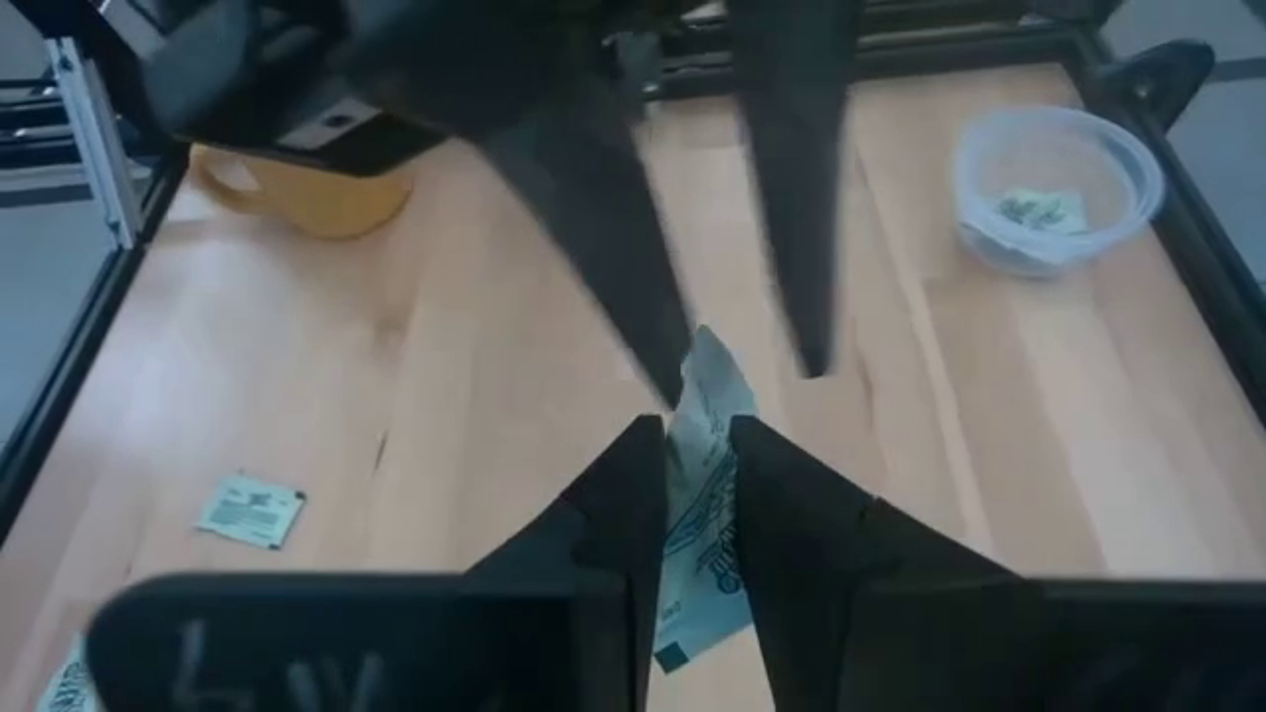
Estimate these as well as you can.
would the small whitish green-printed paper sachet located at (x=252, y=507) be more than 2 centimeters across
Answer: yes
